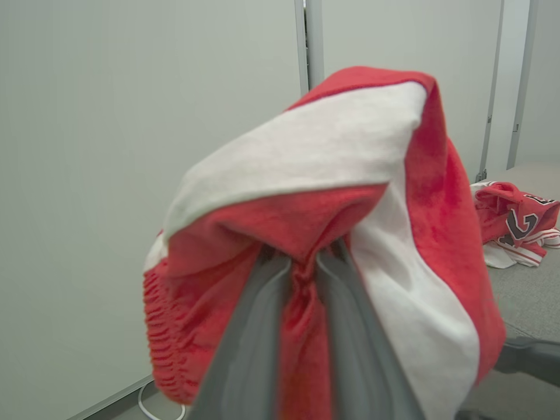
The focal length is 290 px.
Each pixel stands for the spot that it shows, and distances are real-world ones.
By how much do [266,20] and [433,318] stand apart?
69.2 cm

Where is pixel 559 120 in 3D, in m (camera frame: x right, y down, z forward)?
(1.055, -0.339, 0.925)

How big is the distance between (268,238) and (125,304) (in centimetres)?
65.6

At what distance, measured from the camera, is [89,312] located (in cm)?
59.4

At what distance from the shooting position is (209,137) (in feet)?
2.03

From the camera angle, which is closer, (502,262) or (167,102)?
(502,262)

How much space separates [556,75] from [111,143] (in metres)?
1.42

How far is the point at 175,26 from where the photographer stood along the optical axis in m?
0.53

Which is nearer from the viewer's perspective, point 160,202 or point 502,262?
point 502,262

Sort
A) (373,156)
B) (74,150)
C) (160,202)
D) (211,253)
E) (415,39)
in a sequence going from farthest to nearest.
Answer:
(415,39)
(160,202)
(74,150)
(211,253)
(373,156)

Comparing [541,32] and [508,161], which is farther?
[508,161]

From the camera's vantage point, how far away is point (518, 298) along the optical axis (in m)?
0.37

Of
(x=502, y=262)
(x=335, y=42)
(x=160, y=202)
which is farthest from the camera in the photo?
(x=335, y=42)

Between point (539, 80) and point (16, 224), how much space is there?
1593 mm

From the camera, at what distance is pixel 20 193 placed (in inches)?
19.14

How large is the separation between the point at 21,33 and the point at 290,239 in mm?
587

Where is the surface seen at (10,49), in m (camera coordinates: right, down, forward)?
(-0.399, -0.237, 0.429)

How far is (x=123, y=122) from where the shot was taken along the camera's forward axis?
53.2 cm

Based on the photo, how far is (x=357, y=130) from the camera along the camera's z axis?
0.266 feet

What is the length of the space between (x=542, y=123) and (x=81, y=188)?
1.50 m

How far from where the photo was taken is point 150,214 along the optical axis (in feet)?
1.98

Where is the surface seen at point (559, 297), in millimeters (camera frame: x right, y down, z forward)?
(387, 123, 345)

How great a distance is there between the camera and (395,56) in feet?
2.72
